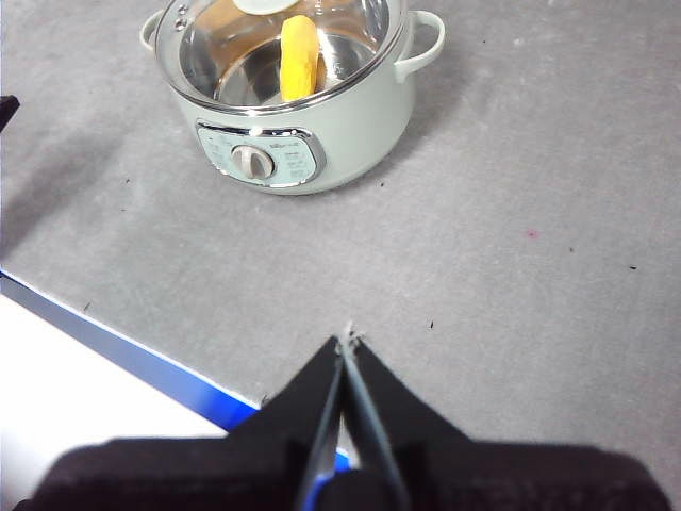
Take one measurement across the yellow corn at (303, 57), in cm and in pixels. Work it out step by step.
Real size ≈ 3.8 cm
Edges: (282, 57), (318, 58)
Size in pixels = √((318 - 282)² + (58 - 57)²) = 36 px
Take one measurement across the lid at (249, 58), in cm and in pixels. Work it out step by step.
Real size ≈ 21.8 cm
Edges: (156, 58), (382, 58)
Size in pixels = 382 - 156 = 226 px
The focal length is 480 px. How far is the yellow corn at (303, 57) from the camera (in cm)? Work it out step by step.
Depth = focal length · real size / size in pixels = 480 · 3.8 / 36 = 50.7 cm
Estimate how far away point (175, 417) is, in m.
0.425
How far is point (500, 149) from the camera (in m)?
0.509
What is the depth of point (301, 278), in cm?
47.2
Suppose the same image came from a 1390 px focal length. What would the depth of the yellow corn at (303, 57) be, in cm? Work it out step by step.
Depth = focal length · real size / size in pixels = 1390 · 3.8 / 36 = 146.7 cm
